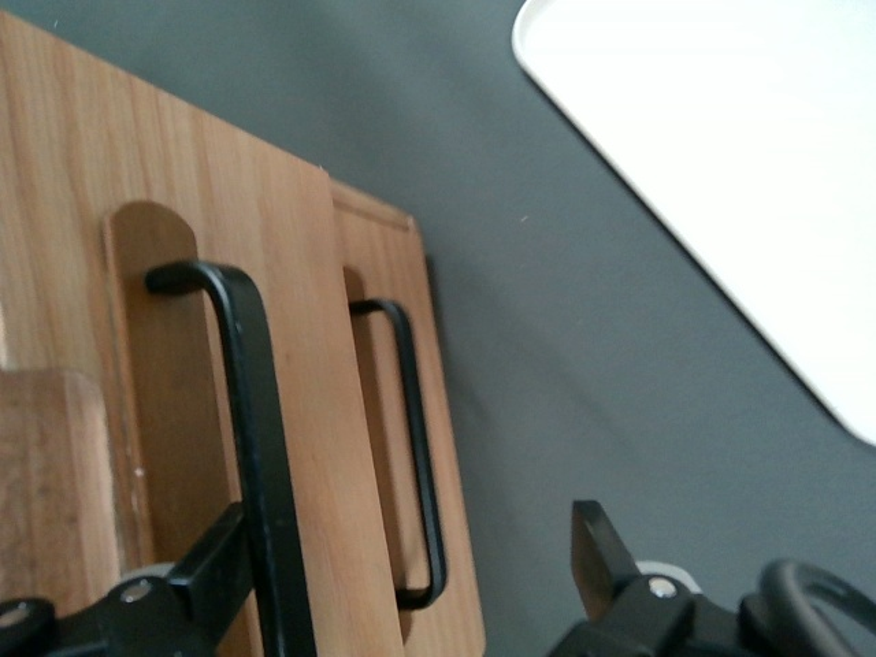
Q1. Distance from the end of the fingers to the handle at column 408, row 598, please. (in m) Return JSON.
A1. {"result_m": 0.166}

